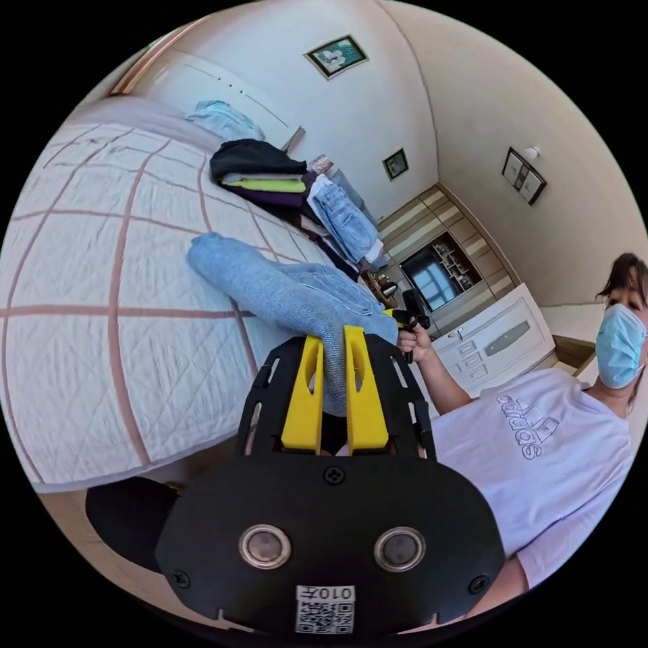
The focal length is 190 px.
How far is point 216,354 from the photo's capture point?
10.41 inches

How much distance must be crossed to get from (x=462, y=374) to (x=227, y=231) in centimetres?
297.4

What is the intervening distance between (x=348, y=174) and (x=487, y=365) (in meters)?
3.669

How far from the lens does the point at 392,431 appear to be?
2.52 inches

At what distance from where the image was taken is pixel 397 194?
11.606ft

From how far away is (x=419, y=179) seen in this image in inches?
128.25

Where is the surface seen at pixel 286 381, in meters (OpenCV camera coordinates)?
(-0.018, 0.023, 0.085)

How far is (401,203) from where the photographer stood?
3.893 meters

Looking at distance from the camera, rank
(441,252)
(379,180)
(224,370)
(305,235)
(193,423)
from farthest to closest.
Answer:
(441,252)
(379,180)
(305,235)
(224,370)
(193,423)

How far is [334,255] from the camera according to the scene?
1046 mm

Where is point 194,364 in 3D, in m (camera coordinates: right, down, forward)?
(-0.186, 0.048, 0.228)

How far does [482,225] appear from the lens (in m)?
3.230

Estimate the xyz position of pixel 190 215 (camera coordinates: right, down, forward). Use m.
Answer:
(-0.333, -0.282, 0.341)

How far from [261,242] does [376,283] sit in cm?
294.5

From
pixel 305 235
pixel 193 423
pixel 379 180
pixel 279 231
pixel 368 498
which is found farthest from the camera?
pixel 379 180

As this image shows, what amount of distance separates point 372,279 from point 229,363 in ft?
10.435

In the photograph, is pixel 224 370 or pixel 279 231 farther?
pixel 279 231

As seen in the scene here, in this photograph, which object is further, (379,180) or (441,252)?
(441,252)

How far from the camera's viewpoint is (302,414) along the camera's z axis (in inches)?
2.83

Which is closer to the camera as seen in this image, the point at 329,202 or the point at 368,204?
the point at 329,202

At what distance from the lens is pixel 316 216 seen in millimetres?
859

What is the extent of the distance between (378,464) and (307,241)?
100.9cm

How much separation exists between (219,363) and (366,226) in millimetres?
1063
